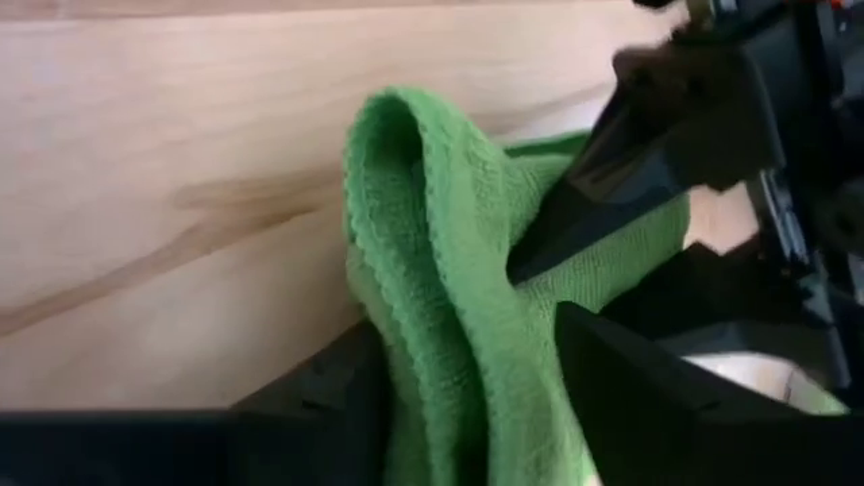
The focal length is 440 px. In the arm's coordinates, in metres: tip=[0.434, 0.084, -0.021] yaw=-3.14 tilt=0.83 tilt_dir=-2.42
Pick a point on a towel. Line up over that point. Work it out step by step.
Towel: pixel (434, 336)
Spot straight below the gripper: (476, 321)
Offset right in the picture ≈ -0.021 m
Offset up in the picture ≈ -0.003 m
Picture right, in the arm's axes = (cos(yaw), sin(yaw)) = (cos(-3.14), sin(-3.14)) = (-1.000, -0.002)
Picture up, in the arm's axes = (-sin(yaw), cos(yaw)) = (0.002, -1.000)
Move = offset right · picture right + offset up · picture up = -0.021 · (-1.000, -0.002) + (-0.003) · (0.002, -1.000) = (0.021, 0.003) m
Target = tip + move = (0.434, 0.084) + (0.021, 0.003) = (0.455, 0.087) m
Length of the move = √(0.021² + 0.003²) = 0.021 m
Lined up before the move (within 0.02 m)? 0.021 ≥ 0.02, so no
